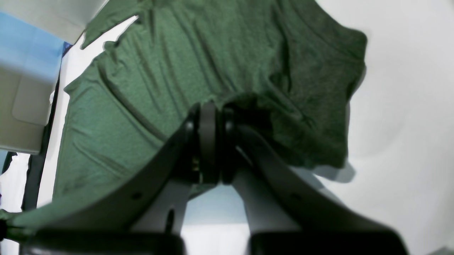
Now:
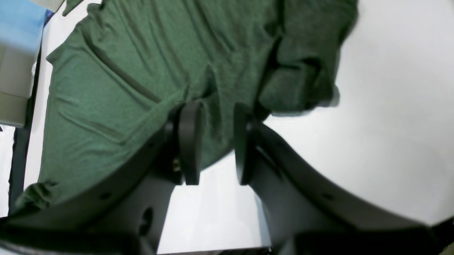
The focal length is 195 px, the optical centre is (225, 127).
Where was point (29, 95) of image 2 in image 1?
[46, 123]
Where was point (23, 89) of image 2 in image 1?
[41, 117]
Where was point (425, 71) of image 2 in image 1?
[442, 132]
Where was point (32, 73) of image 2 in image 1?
[50, 102]
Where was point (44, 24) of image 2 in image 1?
[62, 55]
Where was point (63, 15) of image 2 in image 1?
[81, 48]
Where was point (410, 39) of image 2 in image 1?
[423, 97]
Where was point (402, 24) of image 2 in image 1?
[413, 81]
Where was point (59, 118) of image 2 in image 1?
[72, 148]
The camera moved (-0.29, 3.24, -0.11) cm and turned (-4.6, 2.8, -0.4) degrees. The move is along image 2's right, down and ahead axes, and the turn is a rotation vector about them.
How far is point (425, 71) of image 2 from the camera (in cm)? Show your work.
Same point in image 1: (442, 132)
Lens distortion: too large to triangulate
Depth ≈ 12.9 cm
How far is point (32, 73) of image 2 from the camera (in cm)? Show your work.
Same point in image 1: (50, 102)
Lens distortion: small
Corrected for the turn = (50, 102) rotated by (4.6, -2.8, 0.4) degrees = (29, 83)
Shift in y = 83 − 73 = 10 px
Pixels from centre = 83 − 127 = -44 px
Depth = (focal length × move down − pixels from centre × move ahead) / shift = (195 × 3.24 − (-44) × (-0.11)) / 10 = (631.8 − 4.84) / 10 = 626.96 / 10 = 62.7 cm
